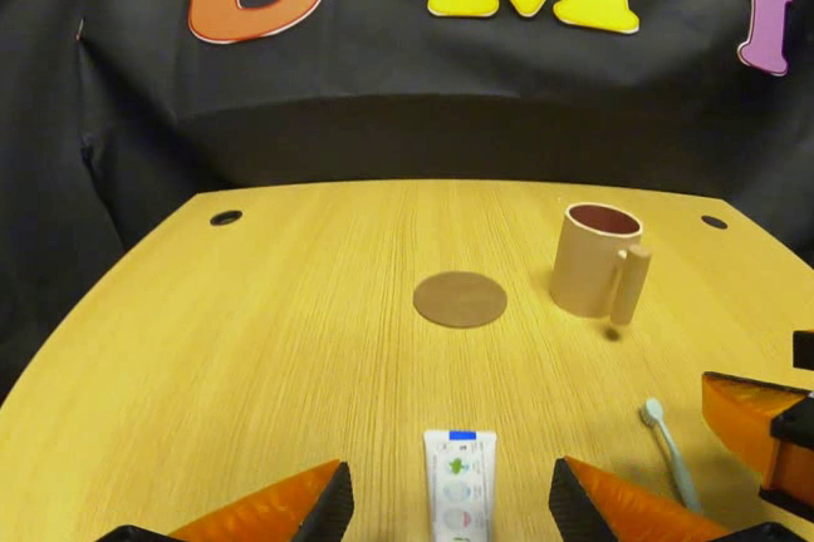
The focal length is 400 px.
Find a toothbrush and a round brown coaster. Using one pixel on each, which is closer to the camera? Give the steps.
Toothbrush: pixel (652, 415), depth ≈ 25.3 cm
Round brown coaster: pixel (462, 299), depth ≈ 36.5 cm
Compare the depths: 25.3 < 36.5
Closer: toothbrush
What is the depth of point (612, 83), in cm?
50.4
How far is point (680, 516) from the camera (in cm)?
9.3
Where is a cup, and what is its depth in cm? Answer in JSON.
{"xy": [602, 259], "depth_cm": 30.9}
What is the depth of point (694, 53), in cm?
45.3
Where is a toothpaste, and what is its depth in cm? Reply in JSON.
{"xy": [456, 447], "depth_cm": 23.6}
